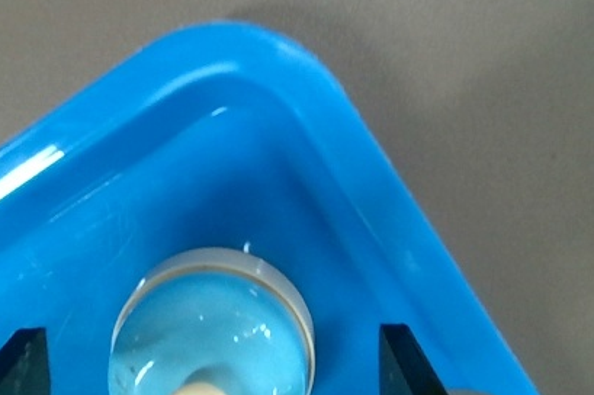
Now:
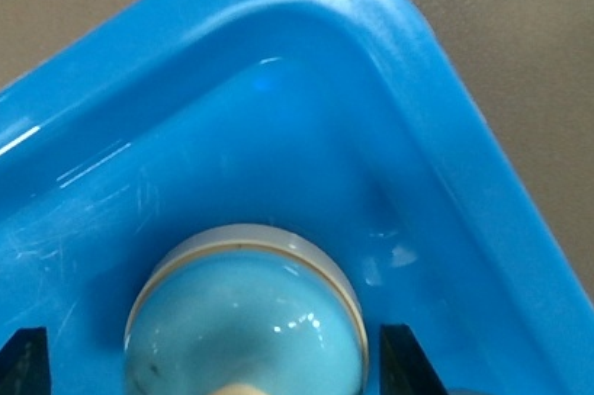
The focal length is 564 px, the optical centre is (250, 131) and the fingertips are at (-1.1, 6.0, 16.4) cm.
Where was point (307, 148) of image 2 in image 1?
[258, 183]
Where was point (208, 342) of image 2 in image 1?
[177, 349]
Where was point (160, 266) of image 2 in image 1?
[142, 283]
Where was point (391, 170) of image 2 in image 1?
[326, 202]
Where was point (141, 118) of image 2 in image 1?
[122, 158]
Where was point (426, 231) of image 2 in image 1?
[357, 252]
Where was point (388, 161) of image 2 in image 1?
[323, 195]
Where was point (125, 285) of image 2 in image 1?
[112, 299]
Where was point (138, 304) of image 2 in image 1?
[123, 314]
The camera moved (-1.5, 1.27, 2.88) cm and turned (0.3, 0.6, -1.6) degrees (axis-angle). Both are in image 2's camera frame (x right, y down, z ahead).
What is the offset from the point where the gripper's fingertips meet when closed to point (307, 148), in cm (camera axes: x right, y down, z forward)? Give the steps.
Same point in image 1: (258, 183)
Lens distortion: small
Corrected for the turn = (258, 183) rotated by (-0.3, -0.6, 1.6) degrees = (251, 186)
Shift in x = 251 - 307 = -56 px
Pixels from centre = 251 - 250 = 1 px
Depth = (focal length * move right - pixels from centre * move ahead) / shift = (564 * (-1.5) - 1 * 2.88) / (-56) = (-846 - 2.88) / (-56) = -848.88 / (-56) = 15.2 cm
Right of the camera = (x - centre x) * depth / focal length = (307 - 250) * 15.2 / 564 = 1.5 cm
Down from the camera = (y - centre y) * depth / focal length = (148 - 131) * 15.2 / 564 = 0.5 cm
Offset = (right, down, depth) - fingertips = (1.5, 0.5, 15.2) - (-1.1, 6.0, 16.4) = (2.6, -5.5, -1.2) cm
Between the fingers? no
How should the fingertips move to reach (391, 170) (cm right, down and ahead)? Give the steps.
Same point in image 1: (326, 202)
Lens distortion: small
Corrected for the turn = (326, 202) rotated by (-0.3, -0.6, 1.6) degrees = (318, 207)
Shift in x = 318 - 391 = -73 px
Pixels from centre = 318 - 250 = 68 px
Depth = (focal length * move right - pixels from centre * move ahead) / shift = (564 * (-1.5) - 68 * 2.88) / (-73) = (-846 - 195.84) / (-73) = -1041.84 / (-73) = 14.3 cm
Right of the camera = (x - centre x) * depth / focal length = (391 - 250) * 14.3 / 564 = 3.6 cm
Down from the camera = (y - centre y) * depth / focal length = (170 - 131) * 14.3 / 564 = 1.0 cm
Offset = (right, down, depth) - fingertips = (3.6, 1.0, 14.3) - (-1.1, 6.0, 16.4) = (4.7, -5.0, -2.1) cm
Between the fingers? no
